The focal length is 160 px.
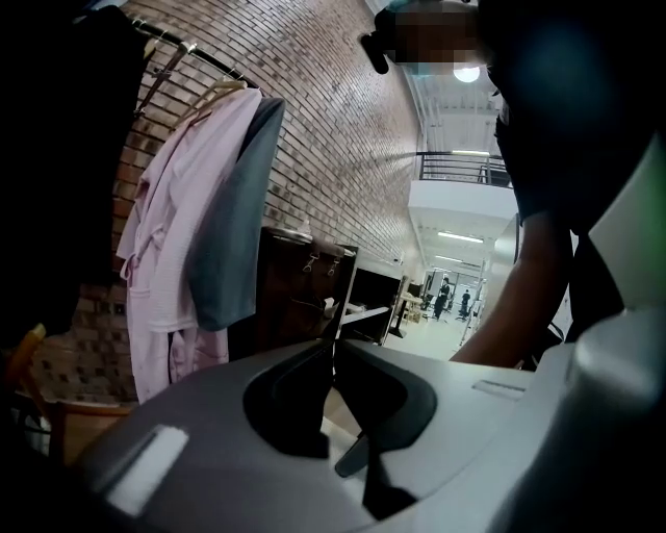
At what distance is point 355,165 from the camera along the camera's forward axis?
1253 mm

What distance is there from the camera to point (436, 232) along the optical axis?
3.883 m

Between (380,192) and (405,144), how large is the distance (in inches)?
60.65

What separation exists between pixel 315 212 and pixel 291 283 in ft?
2.322

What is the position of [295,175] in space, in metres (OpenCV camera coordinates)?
(-0.215, -0.516, 0.820)

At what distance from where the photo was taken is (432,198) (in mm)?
2638

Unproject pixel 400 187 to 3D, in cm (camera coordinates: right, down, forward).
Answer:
(112.1, -128.1, 233.5)

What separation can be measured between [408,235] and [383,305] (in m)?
2.894

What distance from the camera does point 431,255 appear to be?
5.095 m

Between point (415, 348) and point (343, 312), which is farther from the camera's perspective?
point (415, 348)

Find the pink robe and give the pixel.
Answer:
(167, 238)

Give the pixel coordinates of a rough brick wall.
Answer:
[334, 113]

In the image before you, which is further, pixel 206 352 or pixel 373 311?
pixel 373 311

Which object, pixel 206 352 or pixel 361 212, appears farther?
pixel 361 212

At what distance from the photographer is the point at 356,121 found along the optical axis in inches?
44.09

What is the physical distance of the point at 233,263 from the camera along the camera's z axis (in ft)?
0.814

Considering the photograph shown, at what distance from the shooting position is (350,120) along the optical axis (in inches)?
41.50

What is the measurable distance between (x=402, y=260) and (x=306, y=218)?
3.037 metres

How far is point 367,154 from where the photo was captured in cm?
138.2
